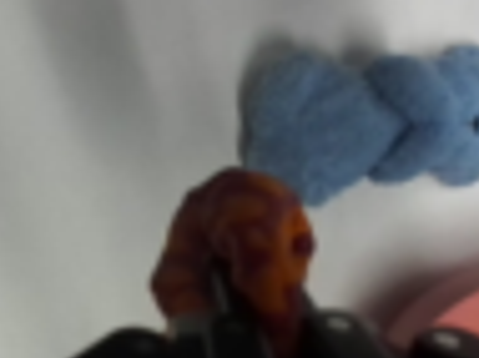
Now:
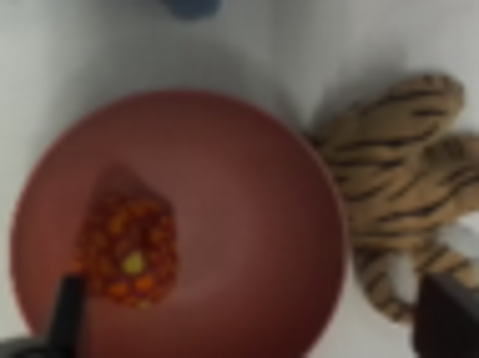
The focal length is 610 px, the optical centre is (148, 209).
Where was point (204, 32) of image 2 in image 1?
[475, 194]
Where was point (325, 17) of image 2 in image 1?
out of view
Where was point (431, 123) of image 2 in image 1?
out of view
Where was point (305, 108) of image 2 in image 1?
out of view
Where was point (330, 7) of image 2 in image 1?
out of view
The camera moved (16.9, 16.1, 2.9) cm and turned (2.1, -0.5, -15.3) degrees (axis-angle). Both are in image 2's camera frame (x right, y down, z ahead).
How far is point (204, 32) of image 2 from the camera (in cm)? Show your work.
Match in image 1: (475, 194)
Lens distortion: small
Corrected for the turn = (475, 194) rotated by (-2.1, 0.5, 15.3) degrees = (472, 304)
Shift in y = 304 − 32 = 272 px
Pixels from centre = 304 − 209 = 95 px
Depth = (focal length × move down − pixels from centre × move ahead) ÷ shift = (610 × 16.1 − 95 × 2.9) ÷ 272 = (9821 − 275.5) ÷ 272 = 9545.5 ÷ 272 = 35.1 cm
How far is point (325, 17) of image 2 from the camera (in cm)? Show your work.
Match in image 1: out of view, so can't triangulate
Depth by eye ≈ 35.1 cm
